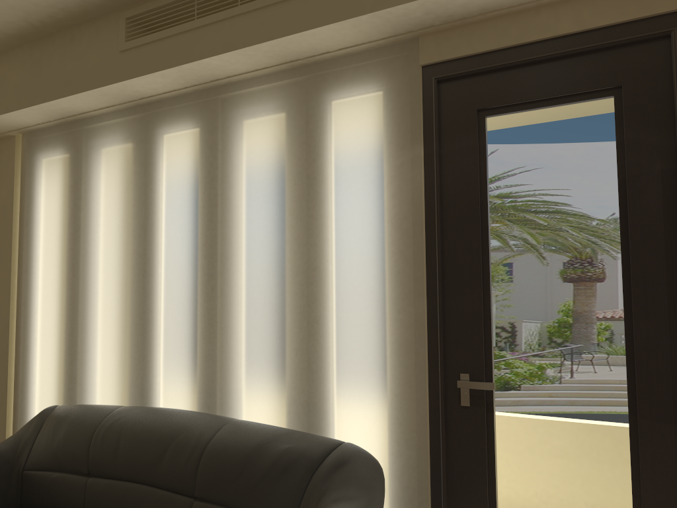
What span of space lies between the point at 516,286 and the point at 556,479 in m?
0.75

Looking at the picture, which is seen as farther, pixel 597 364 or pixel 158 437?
pixel 158 437

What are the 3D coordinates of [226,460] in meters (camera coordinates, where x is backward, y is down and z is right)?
(-2.43, 0.86, -0.46)

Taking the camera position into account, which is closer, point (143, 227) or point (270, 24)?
point (270, 24)

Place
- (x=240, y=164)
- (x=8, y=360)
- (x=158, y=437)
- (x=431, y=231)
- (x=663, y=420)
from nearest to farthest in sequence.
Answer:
(x=663, y=420) < (x=431, y=231) < (x=158, y=437) < (x=240, y=164) < (x=8, y=360)

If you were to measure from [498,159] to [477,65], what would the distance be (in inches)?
15.8

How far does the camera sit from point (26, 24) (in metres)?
3.28

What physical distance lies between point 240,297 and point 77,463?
1.12m

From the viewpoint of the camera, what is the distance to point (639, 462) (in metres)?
2.09

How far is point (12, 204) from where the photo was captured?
3.99 m

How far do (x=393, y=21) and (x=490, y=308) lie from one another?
125cm

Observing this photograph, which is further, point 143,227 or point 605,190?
point 143,227

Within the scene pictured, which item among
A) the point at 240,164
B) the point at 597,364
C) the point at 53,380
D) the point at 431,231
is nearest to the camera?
the point at 597,364

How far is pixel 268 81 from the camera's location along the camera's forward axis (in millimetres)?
2952

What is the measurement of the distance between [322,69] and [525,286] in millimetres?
1378

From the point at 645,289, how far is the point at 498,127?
33.4 inches

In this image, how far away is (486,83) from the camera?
244 cm

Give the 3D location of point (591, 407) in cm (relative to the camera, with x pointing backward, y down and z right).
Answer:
(-220, 58, 95)

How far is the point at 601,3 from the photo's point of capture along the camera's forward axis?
7.20 ft

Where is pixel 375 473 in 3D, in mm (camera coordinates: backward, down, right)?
(-2277, 854, 143)

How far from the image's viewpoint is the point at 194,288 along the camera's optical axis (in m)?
3.11

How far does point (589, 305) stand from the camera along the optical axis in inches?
87.4

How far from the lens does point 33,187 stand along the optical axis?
3.86m
